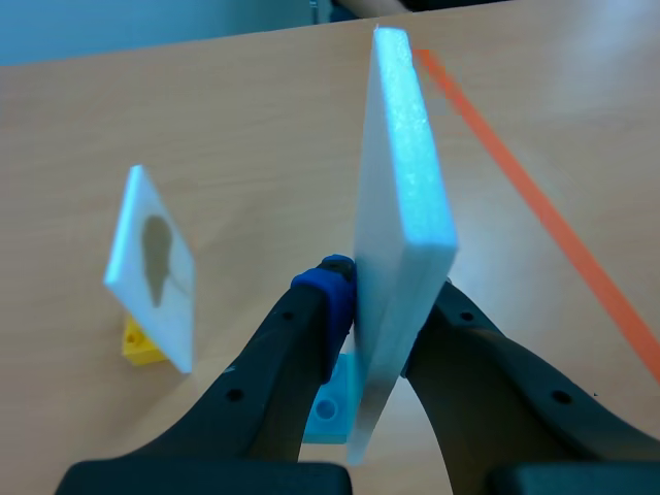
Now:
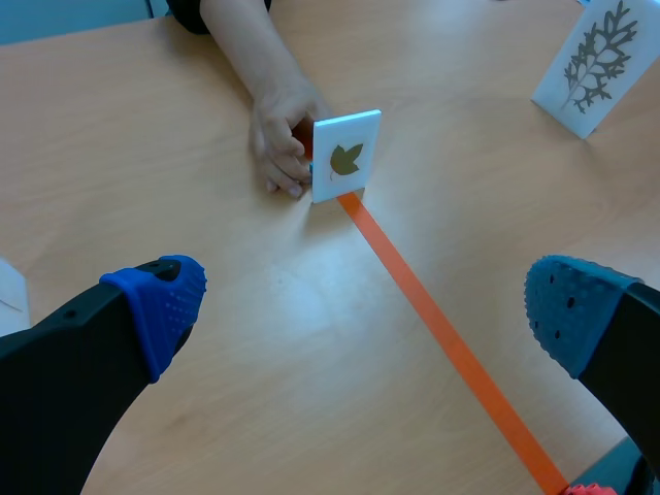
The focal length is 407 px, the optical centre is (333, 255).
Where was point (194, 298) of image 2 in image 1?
on the gripper
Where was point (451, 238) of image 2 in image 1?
out of view
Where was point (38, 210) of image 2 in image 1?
[214, 195]
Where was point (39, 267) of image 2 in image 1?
[207, 255]
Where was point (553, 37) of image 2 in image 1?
out of view
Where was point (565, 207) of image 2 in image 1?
out of view
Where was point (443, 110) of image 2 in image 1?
out of view
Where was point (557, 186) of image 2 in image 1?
out of view
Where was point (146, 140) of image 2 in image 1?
[328, 137]
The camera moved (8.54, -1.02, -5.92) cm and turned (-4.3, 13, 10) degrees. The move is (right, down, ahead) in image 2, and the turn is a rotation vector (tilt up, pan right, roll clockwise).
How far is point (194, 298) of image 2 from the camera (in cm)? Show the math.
In image 1: it moves with the camera, so can't triangulate
Depth by eye ~ 10.5 cm
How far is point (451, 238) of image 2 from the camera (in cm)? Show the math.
In image 1: out of view, so can't triangulate
Depth by eye ~ 39.7 cm
